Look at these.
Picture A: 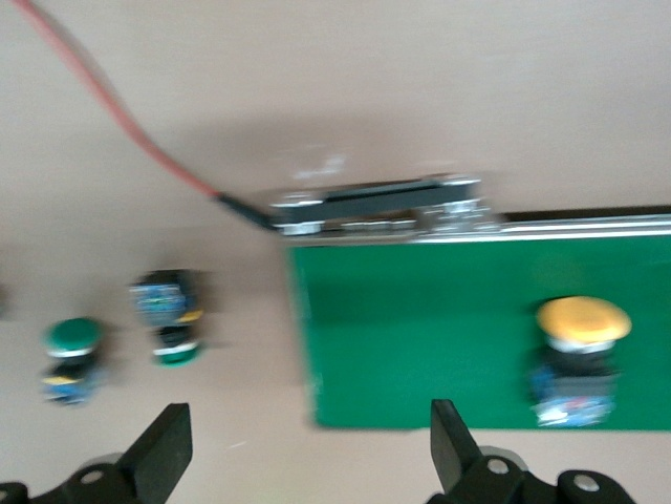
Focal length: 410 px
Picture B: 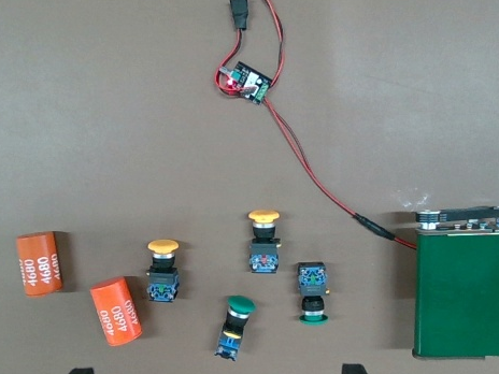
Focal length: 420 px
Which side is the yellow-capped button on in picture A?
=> right
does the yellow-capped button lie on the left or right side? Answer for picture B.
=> left
